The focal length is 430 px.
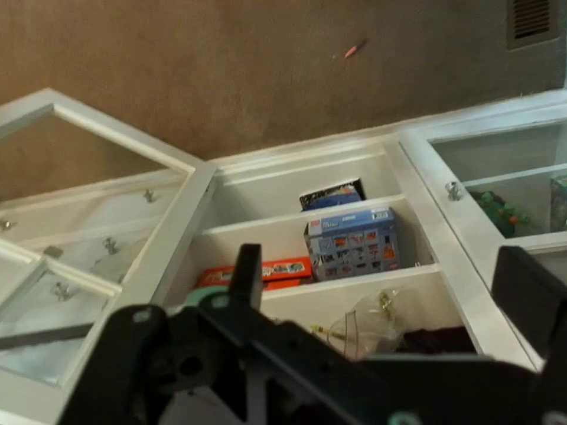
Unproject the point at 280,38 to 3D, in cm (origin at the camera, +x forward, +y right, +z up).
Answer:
(119.2, -0.7, 47.8)

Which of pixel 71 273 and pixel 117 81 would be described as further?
pixel 117 81

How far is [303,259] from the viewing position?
40.94 inches

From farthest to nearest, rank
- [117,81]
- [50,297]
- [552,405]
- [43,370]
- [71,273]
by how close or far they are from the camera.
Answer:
[117,81] > [50,297] > [71,273] > [43,370] > [552,405]

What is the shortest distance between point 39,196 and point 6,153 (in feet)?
0.527

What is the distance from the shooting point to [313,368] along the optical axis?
0.084 m

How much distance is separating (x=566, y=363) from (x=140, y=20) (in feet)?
4.281

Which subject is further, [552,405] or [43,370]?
[43,370]

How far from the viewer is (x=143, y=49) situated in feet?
4.000

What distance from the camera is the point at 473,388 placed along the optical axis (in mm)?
86

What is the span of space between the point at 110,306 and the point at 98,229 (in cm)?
46.7

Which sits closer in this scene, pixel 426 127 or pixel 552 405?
pixel 552 405

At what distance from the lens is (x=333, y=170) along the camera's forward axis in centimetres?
126.3

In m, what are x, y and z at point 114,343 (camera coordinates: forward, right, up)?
(0.098, -0.038, -0.030)

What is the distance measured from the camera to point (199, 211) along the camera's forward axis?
1096 millimetres

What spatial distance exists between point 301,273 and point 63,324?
1.614 feet

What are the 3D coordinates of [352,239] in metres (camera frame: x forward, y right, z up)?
(0.952, 0.152, -0.059)

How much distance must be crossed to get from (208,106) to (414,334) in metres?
0.878

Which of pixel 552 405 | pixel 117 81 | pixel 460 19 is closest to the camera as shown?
pixel 552 405

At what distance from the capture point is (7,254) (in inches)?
27.14

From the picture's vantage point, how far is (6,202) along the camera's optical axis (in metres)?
1.474

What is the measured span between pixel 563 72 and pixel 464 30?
324mm

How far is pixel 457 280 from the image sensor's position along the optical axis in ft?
2.104
